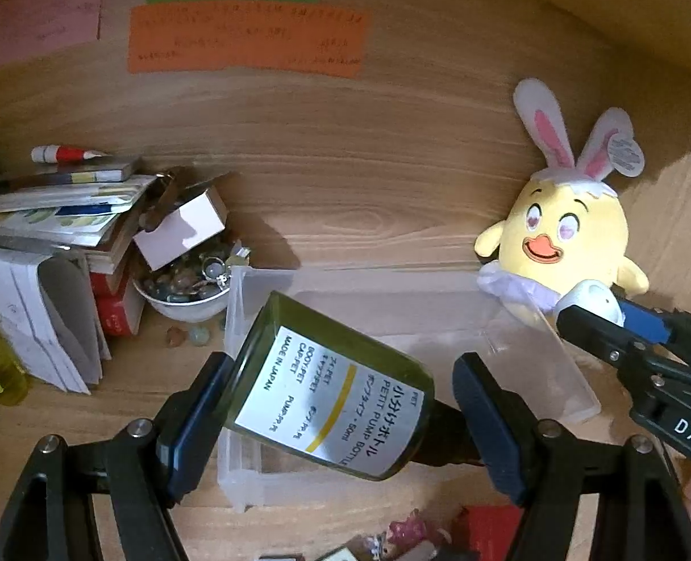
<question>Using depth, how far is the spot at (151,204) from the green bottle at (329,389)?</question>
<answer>24.0cm</answer>
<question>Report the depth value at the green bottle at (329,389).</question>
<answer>7.9cm</answer>
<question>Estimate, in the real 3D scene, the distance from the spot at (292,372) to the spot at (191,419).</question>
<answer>2.7cm</answer>
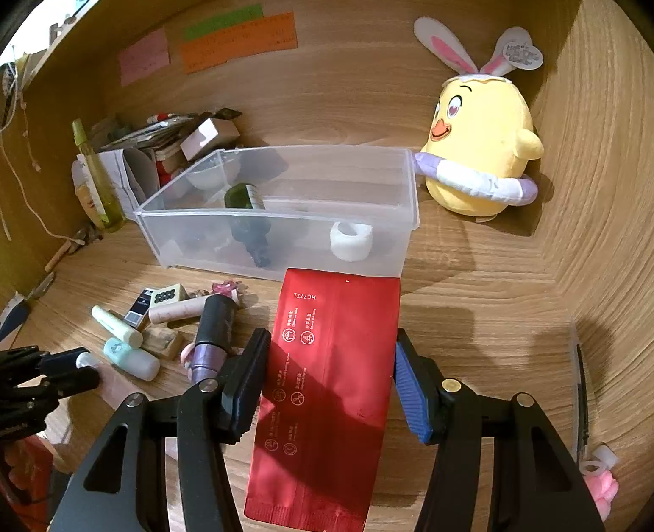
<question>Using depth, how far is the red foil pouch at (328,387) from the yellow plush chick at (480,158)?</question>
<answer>24.1cm</answer>
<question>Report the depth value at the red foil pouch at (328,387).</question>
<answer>9.9cm</answer>
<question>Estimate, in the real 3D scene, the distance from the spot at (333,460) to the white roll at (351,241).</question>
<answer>13.4cm</answer>
